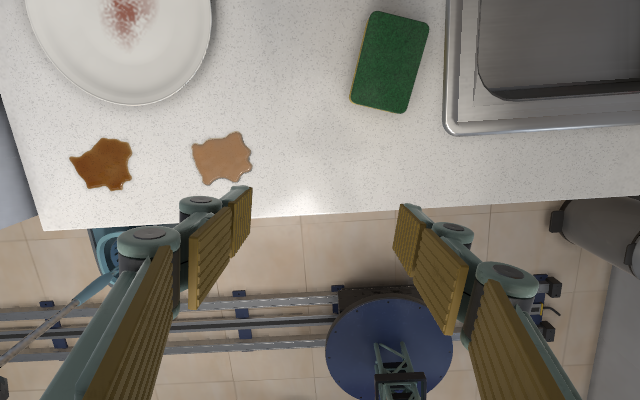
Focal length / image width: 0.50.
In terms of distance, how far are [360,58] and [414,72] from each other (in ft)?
0.20

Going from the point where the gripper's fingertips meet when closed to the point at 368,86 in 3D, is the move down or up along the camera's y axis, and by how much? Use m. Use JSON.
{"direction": "up", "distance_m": 0.142}

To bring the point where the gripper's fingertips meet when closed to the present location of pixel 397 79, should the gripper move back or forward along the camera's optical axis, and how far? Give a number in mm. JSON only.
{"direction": "forward", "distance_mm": 159}

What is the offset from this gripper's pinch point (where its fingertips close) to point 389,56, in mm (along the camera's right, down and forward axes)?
(72, -171, 153)

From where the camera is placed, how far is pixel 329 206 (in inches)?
17.00

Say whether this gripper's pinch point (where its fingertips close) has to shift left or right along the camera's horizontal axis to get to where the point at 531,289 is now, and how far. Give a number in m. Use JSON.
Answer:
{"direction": "right", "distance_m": 0.072}

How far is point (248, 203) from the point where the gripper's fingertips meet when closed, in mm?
50

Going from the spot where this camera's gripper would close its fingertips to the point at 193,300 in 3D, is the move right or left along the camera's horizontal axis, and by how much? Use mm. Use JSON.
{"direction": "left", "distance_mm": 54}

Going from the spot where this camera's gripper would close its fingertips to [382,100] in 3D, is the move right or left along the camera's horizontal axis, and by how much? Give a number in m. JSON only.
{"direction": "right", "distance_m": 0.066}

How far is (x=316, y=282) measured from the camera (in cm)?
148.0

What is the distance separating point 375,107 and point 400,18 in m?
0.09

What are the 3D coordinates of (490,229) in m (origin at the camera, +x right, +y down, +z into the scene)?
(0.725, 0.126, 1.403)

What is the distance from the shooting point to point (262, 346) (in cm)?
152.8

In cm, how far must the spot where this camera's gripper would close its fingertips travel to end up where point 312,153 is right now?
22.7

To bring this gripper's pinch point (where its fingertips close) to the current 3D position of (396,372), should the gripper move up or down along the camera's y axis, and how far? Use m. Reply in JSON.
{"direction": "down", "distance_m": 0.569}

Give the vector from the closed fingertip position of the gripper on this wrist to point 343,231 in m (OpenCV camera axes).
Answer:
(0.098, 0.117, 1.213)

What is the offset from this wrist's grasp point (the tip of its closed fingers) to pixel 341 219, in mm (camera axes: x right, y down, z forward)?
(89, 65, 1198)

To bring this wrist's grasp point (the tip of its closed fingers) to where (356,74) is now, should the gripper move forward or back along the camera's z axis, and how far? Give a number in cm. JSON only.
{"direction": "forward", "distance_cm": 15.8}

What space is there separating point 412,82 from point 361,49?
66mm

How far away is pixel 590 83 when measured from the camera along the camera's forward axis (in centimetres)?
54.5
